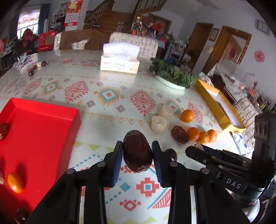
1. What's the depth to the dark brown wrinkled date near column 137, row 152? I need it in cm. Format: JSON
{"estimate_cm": 10.1}
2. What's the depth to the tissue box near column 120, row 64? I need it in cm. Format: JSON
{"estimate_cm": 33.5}
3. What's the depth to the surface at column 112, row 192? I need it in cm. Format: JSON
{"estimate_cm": 12.1}
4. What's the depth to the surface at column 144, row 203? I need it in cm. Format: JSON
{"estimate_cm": 12.0}
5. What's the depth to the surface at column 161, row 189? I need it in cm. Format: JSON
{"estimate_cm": 14.0}
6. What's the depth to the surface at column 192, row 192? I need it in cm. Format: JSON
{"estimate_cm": 14.1}
